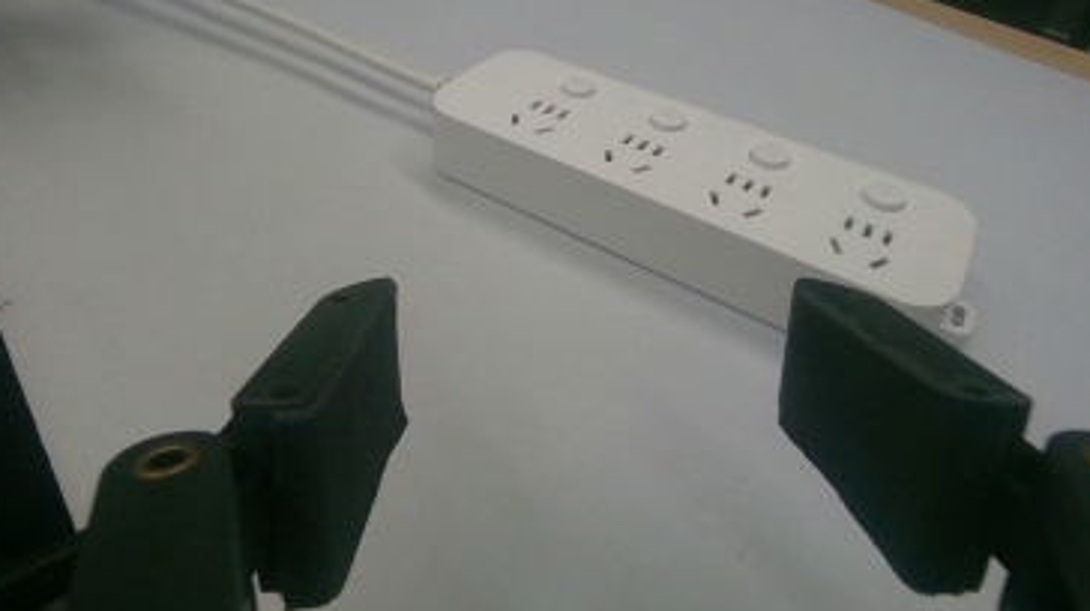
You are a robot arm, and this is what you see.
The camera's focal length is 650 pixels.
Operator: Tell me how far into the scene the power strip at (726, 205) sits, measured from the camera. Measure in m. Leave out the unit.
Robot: 0.220
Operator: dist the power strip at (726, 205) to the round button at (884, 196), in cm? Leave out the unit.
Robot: 5.6
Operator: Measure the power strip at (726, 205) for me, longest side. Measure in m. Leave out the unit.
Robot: 0.187
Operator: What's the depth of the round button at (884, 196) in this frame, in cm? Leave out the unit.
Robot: 22.3
